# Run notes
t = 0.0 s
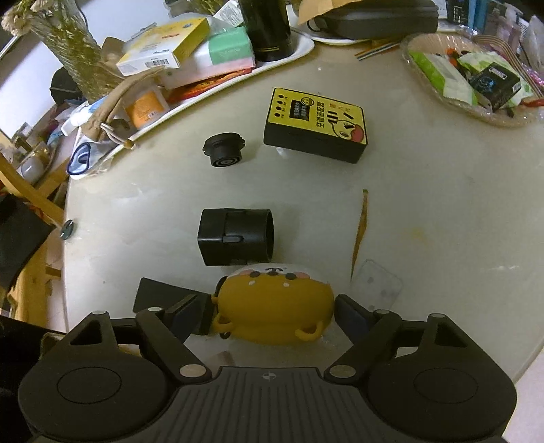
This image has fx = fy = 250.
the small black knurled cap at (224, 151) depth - 8.6 in
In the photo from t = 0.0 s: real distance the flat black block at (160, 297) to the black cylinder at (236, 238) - 3.2 in
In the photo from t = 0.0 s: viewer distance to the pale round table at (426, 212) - 7.2 in
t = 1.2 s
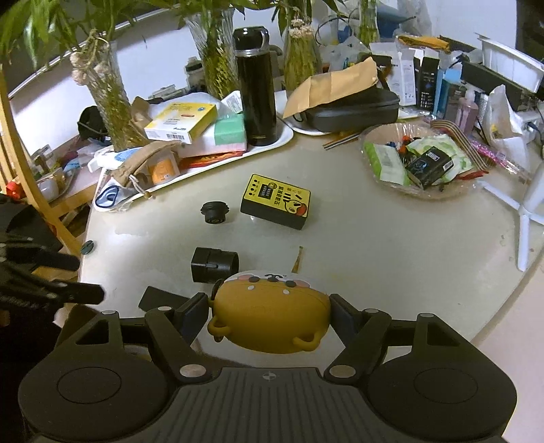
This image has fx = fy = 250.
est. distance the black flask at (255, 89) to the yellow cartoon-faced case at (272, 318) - 16.6 in
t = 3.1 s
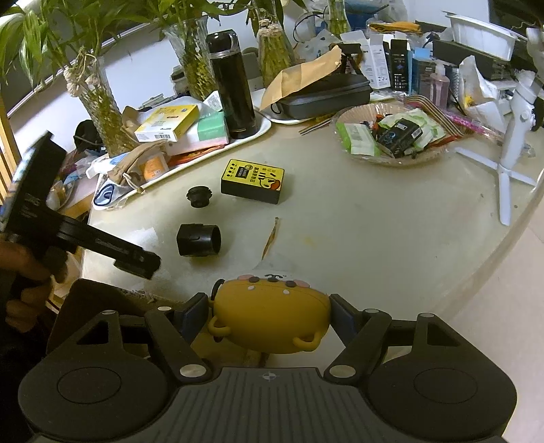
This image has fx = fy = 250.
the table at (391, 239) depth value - 11.5 in
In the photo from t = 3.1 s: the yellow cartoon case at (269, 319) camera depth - 4.2 in
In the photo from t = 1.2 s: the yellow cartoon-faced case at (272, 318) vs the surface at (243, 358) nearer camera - the yellow cartoon-faced case at (272, 318)
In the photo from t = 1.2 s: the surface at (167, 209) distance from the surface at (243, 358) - 10.9 in
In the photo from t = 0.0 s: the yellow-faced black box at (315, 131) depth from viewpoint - 7.4 in
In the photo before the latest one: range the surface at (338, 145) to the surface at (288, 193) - 8.5 in
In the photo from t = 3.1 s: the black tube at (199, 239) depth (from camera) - 11.9 in
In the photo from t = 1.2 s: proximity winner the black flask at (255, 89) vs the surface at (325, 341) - the surface at (325, 341)
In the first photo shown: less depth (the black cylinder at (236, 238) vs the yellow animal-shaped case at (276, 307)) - the yellow animal-shaped case
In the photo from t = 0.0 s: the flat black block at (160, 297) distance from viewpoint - 7.2 in
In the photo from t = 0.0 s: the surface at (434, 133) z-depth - 8.3 in
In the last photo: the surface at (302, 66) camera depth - 18.0 in
